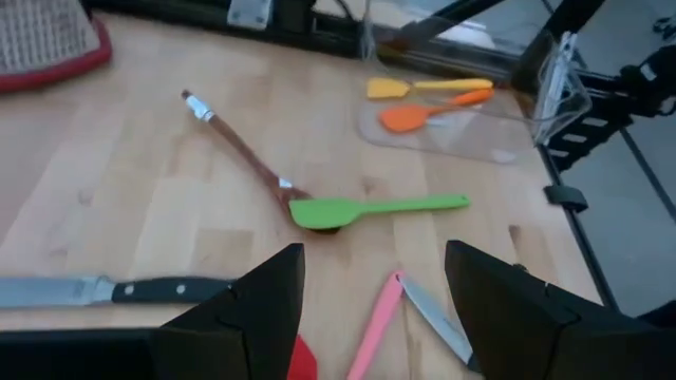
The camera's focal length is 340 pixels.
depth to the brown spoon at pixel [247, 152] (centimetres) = 34
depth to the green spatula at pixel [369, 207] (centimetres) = 34
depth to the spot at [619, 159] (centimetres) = 196
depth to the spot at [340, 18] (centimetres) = 50
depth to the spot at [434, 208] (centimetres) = 38
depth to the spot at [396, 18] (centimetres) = 49
